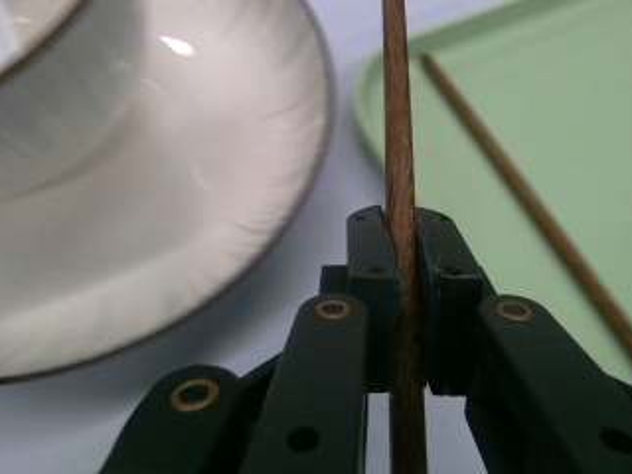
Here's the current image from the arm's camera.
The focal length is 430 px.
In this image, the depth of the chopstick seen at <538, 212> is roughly 15.9 cm.
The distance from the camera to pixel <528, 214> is 16.0 cm.
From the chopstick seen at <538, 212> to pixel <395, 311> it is 11.1 cm.
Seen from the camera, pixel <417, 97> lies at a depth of 17.8 cm.
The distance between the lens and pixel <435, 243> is 8.6 cm.
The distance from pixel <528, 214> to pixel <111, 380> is 15.8 cm.
